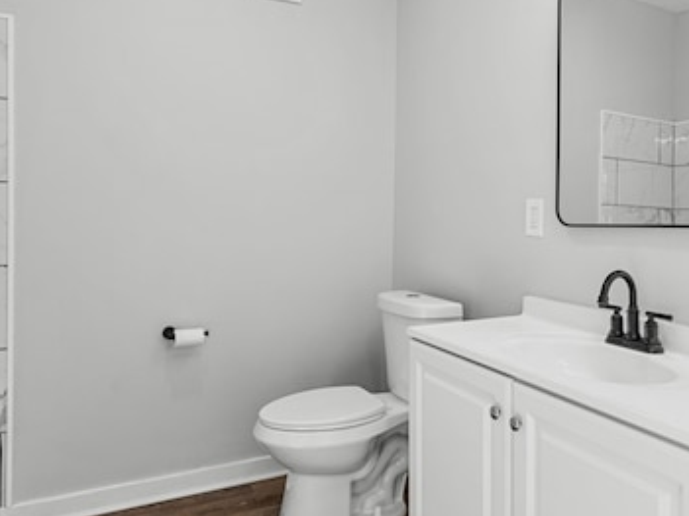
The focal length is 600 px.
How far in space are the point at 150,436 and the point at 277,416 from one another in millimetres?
685

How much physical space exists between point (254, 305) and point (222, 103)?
0.86m

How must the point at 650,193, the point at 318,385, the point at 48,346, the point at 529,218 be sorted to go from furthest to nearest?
the point at 318,385, the point at 48,346, the point at 529,218, the point at 650,193

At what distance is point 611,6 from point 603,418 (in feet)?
3.82

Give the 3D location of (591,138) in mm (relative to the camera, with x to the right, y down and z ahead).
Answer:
(734, -355, 1691)

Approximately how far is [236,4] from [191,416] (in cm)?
172

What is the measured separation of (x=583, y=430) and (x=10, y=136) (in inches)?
82.6

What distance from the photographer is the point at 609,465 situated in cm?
111

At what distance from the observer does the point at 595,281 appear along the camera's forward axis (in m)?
1.71

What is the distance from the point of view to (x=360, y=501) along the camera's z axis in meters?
2.27

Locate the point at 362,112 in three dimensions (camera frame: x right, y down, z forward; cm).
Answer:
(9, -68, 276)

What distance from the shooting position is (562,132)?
1.79 meters

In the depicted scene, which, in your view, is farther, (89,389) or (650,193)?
(89,389)

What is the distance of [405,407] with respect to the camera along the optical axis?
2286 millimetres

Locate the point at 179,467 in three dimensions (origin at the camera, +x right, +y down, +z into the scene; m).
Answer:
(-0.66, 0.84, 2.57)

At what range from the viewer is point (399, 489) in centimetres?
235

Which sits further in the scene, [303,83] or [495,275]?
[303,83]

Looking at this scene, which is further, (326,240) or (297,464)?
(326,240)

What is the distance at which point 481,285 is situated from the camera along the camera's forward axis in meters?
2.23

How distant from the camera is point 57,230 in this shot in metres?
2.31

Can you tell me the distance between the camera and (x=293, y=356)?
8.90ft

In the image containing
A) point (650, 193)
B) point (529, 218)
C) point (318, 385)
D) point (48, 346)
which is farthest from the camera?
point (318, 385)

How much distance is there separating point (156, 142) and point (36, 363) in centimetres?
92
